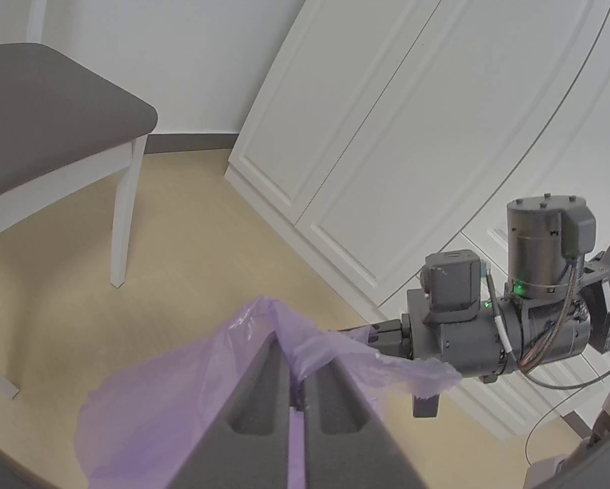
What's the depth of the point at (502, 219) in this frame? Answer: 58.3 centimeters
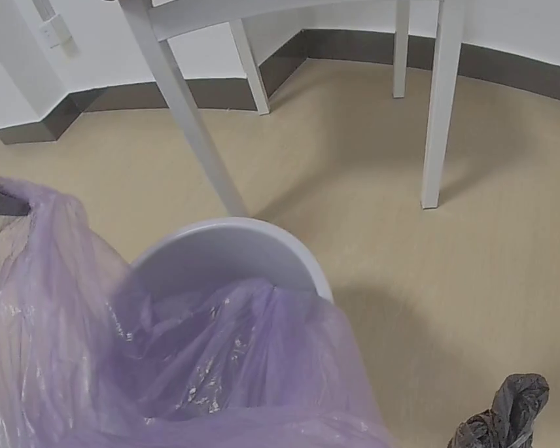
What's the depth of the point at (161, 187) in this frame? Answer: 82.4 centimeters
